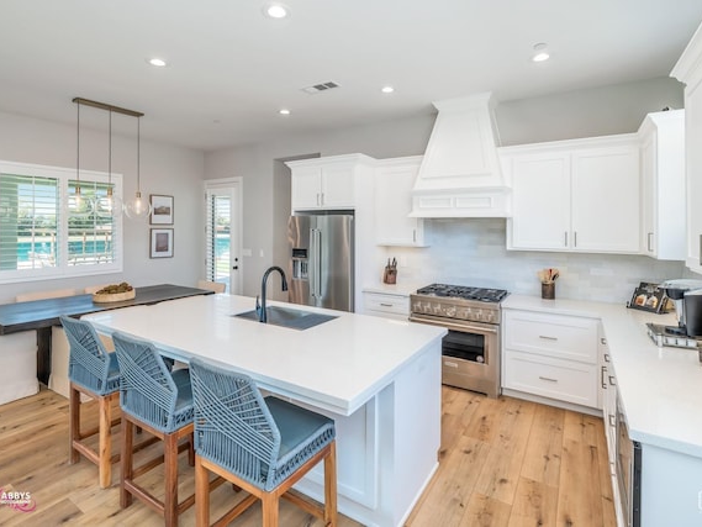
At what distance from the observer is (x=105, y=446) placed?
227cm

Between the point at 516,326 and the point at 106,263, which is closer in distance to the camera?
the point at 516,326

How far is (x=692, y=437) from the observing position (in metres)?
1.22

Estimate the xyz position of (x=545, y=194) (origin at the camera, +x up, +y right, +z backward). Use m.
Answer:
(0.61, 1.73, -3.45)

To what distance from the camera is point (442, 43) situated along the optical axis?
8.93ft

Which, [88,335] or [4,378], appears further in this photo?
[4,378]

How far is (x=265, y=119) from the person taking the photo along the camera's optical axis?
180 inches

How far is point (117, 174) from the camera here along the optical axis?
5388mm

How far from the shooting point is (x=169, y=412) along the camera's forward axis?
6.02ft

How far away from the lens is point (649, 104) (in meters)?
3.32

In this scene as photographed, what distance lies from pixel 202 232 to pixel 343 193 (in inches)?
129

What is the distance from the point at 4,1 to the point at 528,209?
3968mm

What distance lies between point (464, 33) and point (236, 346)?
8.00 ft

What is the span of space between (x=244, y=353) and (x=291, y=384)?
46 cm

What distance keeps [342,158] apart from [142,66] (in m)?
1.96

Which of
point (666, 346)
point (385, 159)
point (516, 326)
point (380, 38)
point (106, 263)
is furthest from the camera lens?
point (106, 263)

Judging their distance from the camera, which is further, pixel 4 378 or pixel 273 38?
pixel 4 378

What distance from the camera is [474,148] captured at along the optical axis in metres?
3.71

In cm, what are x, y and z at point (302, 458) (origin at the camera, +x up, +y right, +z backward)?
(-81, -20, -162)

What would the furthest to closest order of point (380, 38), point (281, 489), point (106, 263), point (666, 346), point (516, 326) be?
point (106, 263), point (516, 326), point (380, 38), point (666, 346), point (281, 489)

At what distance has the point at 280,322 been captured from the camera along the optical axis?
2.60 m

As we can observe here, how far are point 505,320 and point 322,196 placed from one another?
2324 mm

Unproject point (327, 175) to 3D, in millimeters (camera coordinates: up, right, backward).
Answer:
(984, -263, -4383)
